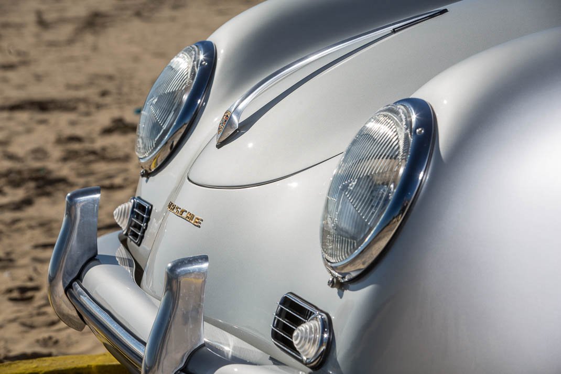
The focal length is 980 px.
the hood trim strip at (305, 61) or the chrome headlight bezel at (398, 198) in front	The chrome headlight bezel.
pixel (507, 311) distance from the hood trim strip at (305, 61)	52.3 cm.
straight-line distance the chrome grille vent at (290, 323) to the fluted headlight lens at (375, 185)	17.2 cm.
line length the gold porsche badge at (184, 214) to the chrome headlight bezel at (398, 198)	33.9 cm.
closer to viewer the gold porsche badge at (184, 214) vs the chrome grille vent at (290, 323)	The chrome grille vent.
pixel (306, 260) range from camera	102.9 cm.
